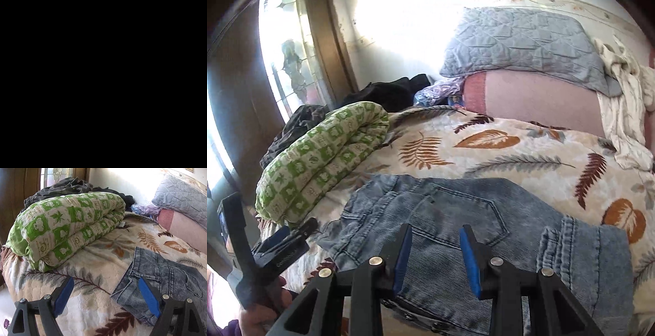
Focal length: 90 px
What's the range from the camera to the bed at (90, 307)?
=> 137 millimetres.
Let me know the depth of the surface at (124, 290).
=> 140 millimetres.
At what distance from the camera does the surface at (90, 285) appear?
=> 173 millimetres.
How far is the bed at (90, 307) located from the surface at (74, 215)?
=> 185 millimetres.
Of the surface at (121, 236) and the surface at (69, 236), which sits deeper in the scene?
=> The surface at (121, 236).
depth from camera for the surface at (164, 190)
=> 432 millimetres.
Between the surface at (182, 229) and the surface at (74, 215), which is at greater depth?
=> The surface at (182, 229).
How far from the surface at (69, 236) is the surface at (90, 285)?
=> 119 millimetres.
